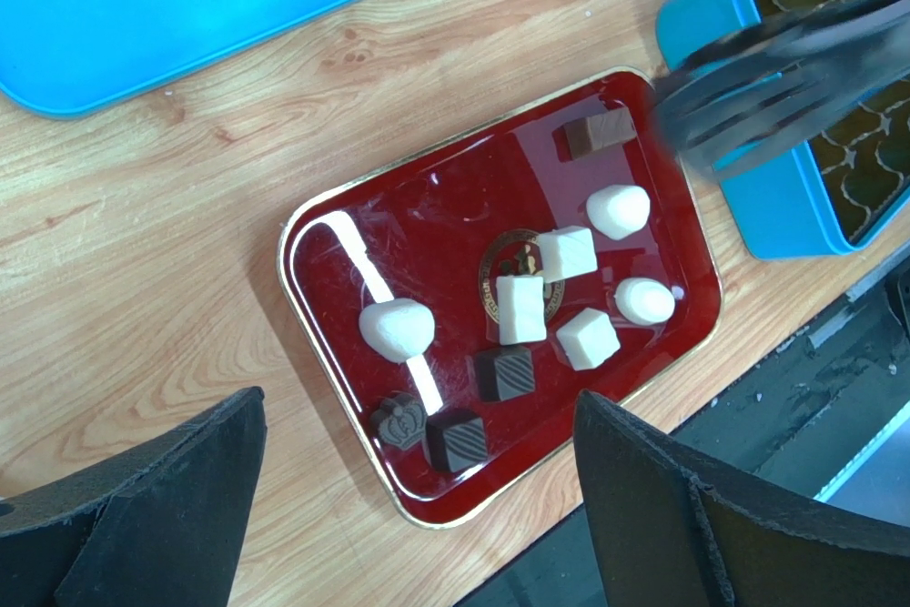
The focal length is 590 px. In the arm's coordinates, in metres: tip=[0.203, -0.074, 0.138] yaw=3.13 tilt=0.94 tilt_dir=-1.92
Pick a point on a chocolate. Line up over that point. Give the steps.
Chocolate: at (521, 310)
Spot straight below the gripper: (302, 370)
Gap right in the image: about 0.109 m
Gap up in the image: about 0.029 m
Image right, in the arm's axes = (cos(yaw), sin(yaw)) = (cos(3.13), sin(3.13)) = (-1.000, 0.012)
Image up, in the arm's axes = (-sin(yaw), cos(yaw)) = (-0.012, -1.000)
Move = gap right * image right + gap up * image up = 0.109 * (-1.000, 0.012) + 0.029 * (-0.012, -1.000) = (-0.109, -0.028) m
Goal = tip + move = (0.203, -0.074) + (-0.109, -0.028) = (0.094, -0.102) m
Length of the move = sqrt((-0.109)^2 + (-0.028)^2) = 0.113 m
Already lined up (within 0.02 m)? 0.113 >= 0.02, so no
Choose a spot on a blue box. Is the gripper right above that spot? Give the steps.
Blue box: at (774, 226)
Spot straight below the gripper: (302, 370)
Gap right in the image: about 0.291 m
Gap up in the image: about 0.085 m
Image right, in the arm's axes = (cos(yaw), sin(yaw)) = (cos(3.13), sin(3.13)) = (-1.000, 0.012)
Image up, in the arm's axes = (-sin(yaw), cos(yaw)) = (-0.012, -1.000)
Move = gap right * image right + gap up * image up = 0.291 * (-1.000, 0.012) + 0.085 * (-0.012, -1.000) = (-0.292, -0.082) m
Goal = tip + move = (0.203, -0.074) + (-0.292, -0.082) = (-0.089, -0.156) m
Length of the move = sqrt((-0.292)^2 + (-0.082)^2) = 0.303 m
Lined up (within 0.02 m)? 0.303 >= 0.02, so no
